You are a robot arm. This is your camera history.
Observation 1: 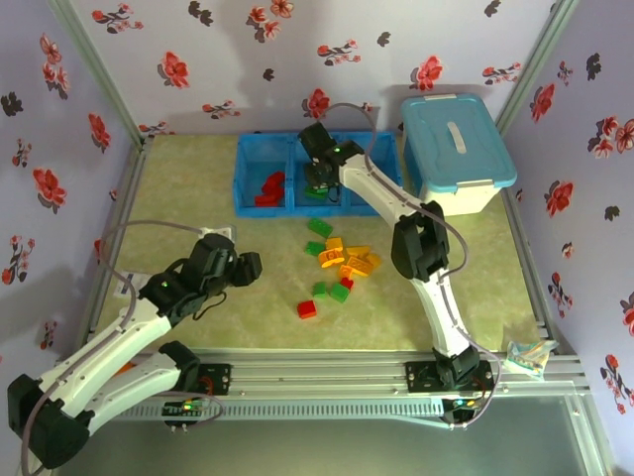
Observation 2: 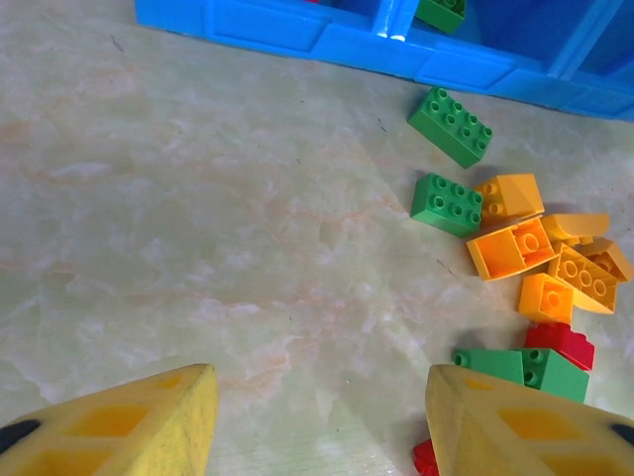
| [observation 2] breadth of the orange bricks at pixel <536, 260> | 3.2 centimetres |
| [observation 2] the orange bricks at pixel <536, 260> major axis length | 5.5 centimetres |
